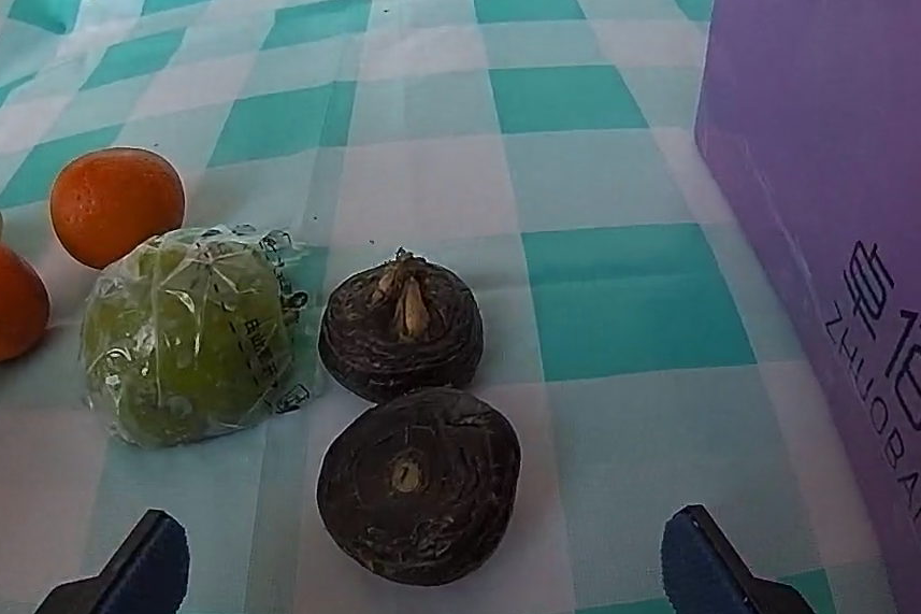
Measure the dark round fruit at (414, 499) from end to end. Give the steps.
True size ≈ 3.8 cm
Edge pixels: (396, 581), (439, 388)
Apparent size = √((439 − 396)² + (581 − 388)²) = 198 px
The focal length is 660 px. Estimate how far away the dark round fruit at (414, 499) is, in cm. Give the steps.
Depth = focal length × true size ÷ apparent size = 660 × 3.8 ÷ 198 = 12.7 cm
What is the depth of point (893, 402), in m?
0.103
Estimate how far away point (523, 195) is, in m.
0.208
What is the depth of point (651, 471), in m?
0.140
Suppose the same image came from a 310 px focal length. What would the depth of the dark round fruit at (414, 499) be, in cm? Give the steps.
Depth = focal length × true size ÷ apparent size = 310 × 3.8 ÷ 198 = 5.9 cm
